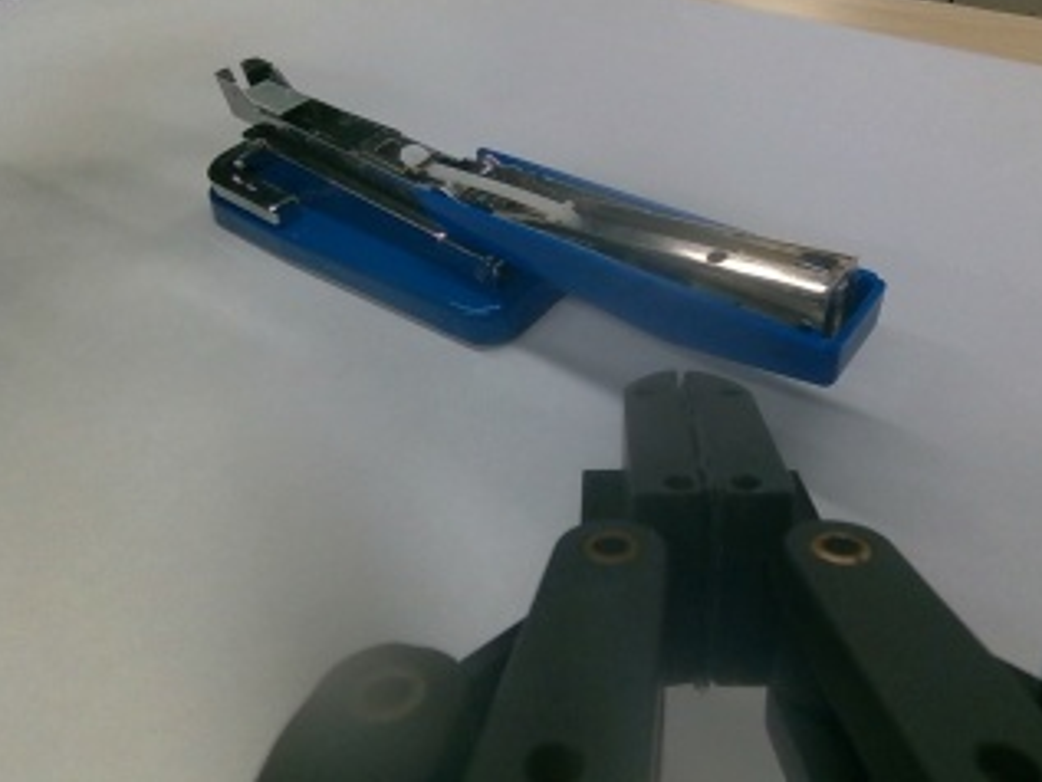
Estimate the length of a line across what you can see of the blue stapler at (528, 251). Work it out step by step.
Physical span ≈ 4.4 cm
Edges: (498, 342), (555, 173)
Span in the image = √((555 - 498)² + (342 - 173)²) = 178 px
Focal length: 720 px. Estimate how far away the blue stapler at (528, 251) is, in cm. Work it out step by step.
Depth = focal length · physical span / span in the image = 720 · 4.4 / 178 = 17.8 cm
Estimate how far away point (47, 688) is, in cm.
13.4
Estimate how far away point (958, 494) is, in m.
0.146
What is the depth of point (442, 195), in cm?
17.8
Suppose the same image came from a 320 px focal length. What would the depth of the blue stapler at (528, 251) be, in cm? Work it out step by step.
Depth = focal length · physical span / span in the image = 320 · 4.4 / 178 = 7.9 cm
